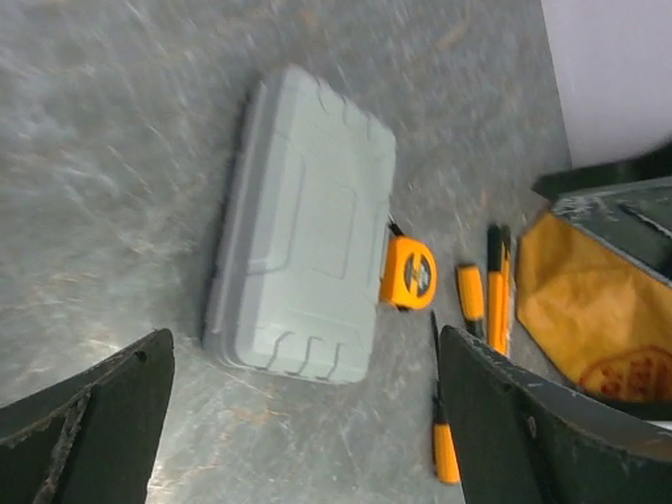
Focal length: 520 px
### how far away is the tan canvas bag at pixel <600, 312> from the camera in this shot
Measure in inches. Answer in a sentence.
From the viewpoint of this photo, the tan canvas bag at pixel <600, 312> is 23.6 in away.

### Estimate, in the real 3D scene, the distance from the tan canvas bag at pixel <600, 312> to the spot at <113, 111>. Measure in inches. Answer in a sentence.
The segment joining the tan canvas bag at pixel <600, 312> and the spot at <113, 111> has a length of 21.6 in.

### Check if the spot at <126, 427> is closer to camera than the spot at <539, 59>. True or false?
True

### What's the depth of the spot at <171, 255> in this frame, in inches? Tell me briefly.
The depth of the spot at <171, 255> is 12.4 in.

